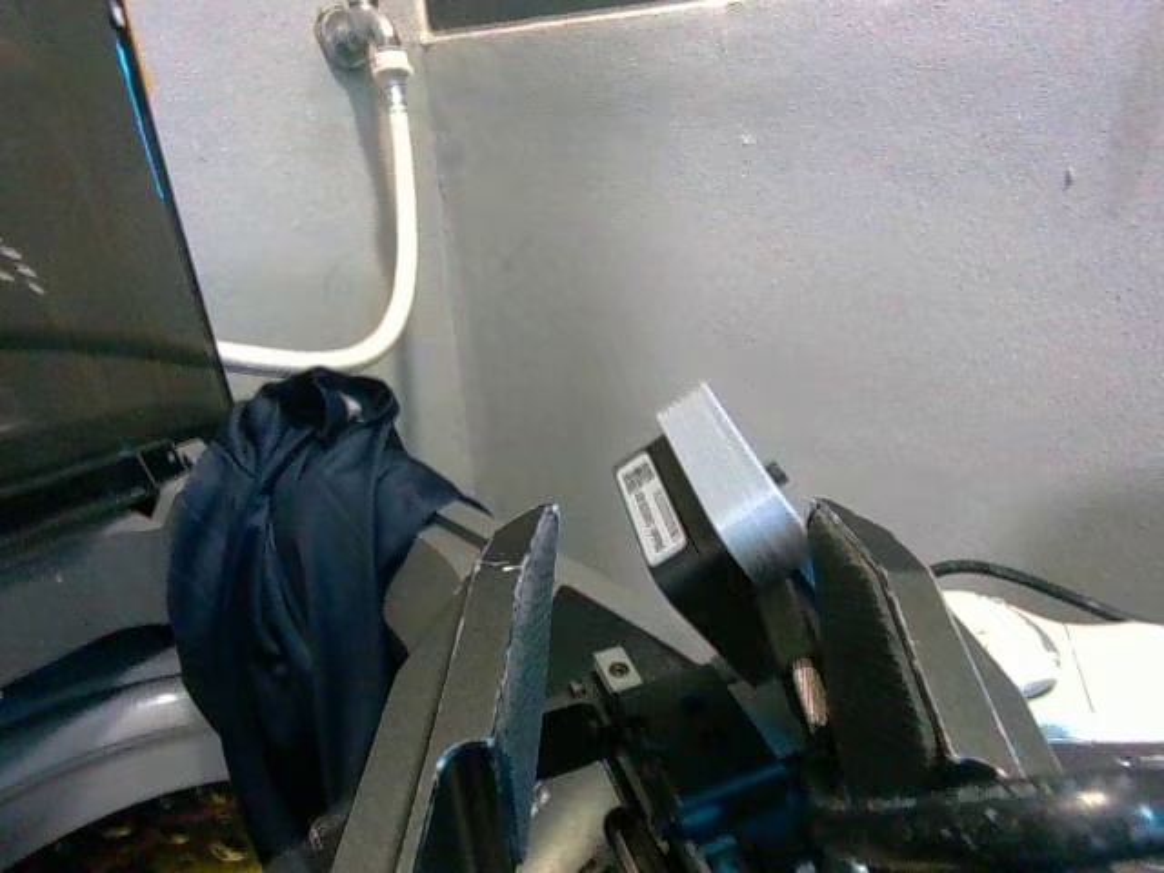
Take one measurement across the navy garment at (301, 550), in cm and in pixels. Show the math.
Physical size ≈ 24.4 cm
Edges: (227, 763), (362, 379)
Size in the image = sqrt((362 - 227)^2 + (763 - 379)^2) = 407 px
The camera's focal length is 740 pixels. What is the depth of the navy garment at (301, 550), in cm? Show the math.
Distance = focal length * physical size / size in the image = 740 * 24.4 / 407 = 44.4 cm
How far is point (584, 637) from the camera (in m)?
0.330
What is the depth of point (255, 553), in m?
0.412
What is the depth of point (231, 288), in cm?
64.5
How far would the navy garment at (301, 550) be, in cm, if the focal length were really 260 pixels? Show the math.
Distance = focal length * physical size / size in the image = 260 * 24.4 / 407 = 15.6 cm
